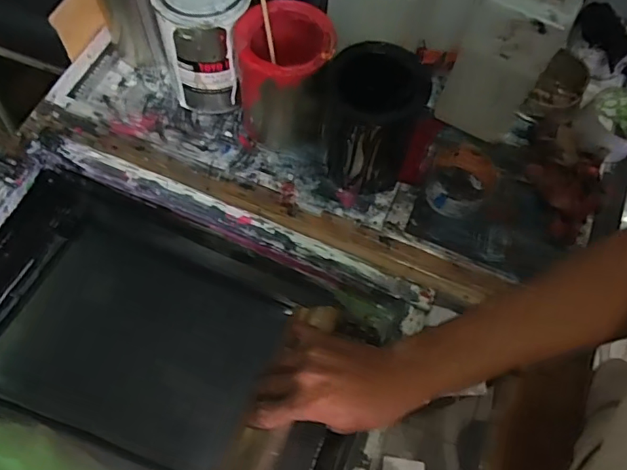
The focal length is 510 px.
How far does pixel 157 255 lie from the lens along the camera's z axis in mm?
574

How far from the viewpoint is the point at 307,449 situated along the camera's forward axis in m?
0.48

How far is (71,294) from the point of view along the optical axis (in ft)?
1.75

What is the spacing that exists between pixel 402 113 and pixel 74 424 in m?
0.45

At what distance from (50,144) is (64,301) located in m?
0.18

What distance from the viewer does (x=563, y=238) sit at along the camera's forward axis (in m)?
0.61

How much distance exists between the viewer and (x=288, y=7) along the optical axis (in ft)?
1.82

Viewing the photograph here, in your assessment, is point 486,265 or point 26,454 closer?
point 26,454

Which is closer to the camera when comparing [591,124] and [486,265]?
[486,265]

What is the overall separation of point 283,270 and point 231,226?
0.08 m

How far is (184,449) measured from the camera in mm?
490

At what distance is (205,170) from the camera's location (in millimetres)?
621

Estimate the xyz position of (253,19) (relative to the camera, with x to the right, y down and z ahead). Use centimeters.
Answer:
(-6.4, -22.8, 54.2)

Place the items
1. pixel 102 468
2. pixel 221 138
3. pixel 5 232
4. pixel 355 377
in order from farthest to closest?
pixel 221 138, pixel 5 232, pixel 102 468, pixel 355 377

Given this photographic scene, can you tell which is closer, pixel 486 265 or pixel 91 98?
pixel 486 265

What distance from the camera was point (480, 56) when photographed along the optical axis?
569mm

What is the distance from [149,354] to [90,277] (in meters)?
0.11

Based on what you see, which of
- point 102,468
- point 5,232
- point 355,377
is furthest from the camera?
point 5,232

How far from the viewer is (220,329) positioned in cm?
54.6

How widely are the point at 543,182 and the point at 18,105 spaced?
1.20m

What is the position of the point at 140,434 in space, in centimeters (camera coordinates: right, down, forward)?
(-17.1, 19.7, 49.2)

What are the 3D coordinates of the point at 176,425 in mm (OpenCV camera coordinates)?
(-138, 191, 501)

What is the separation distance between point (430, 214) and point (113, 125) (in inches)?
16.18
